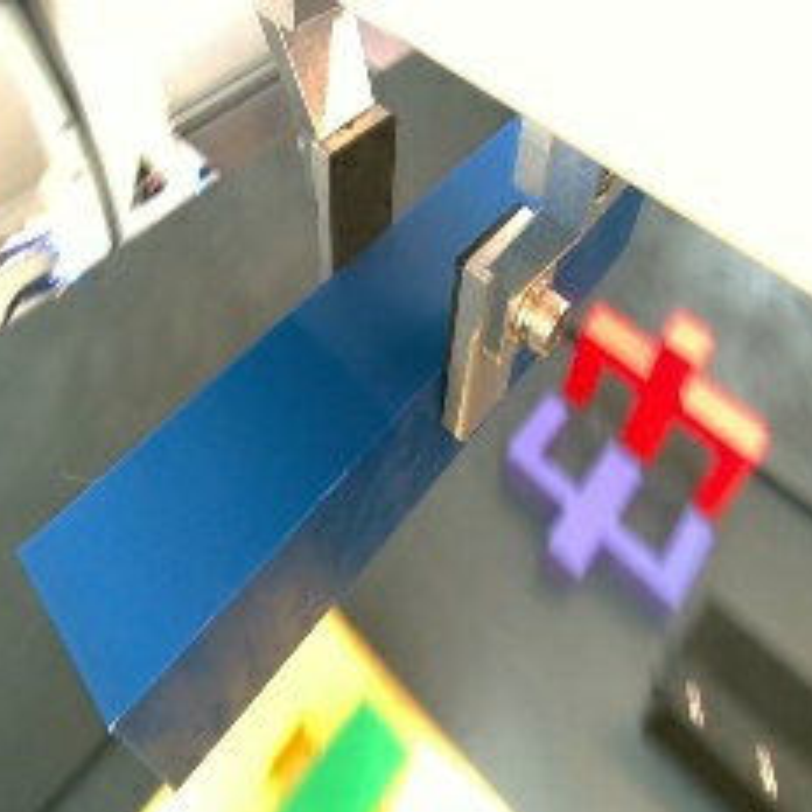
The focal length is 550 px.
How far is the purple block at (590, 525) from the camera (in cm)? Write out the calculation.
Real size ≈ 10.5 cm
Edges: (558, 566), (640, 466)
Apparent size = √((640 − 558)² + (566 − 466)²) = 129 px
Depth = focal length × real size ÷ apparent size = 550 × 10.5 ÷ 129 = 44.8 cm
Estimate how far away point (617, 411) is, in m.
0.528
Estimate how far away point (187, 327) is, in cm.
40.6
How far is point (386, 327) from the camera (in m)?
0.150
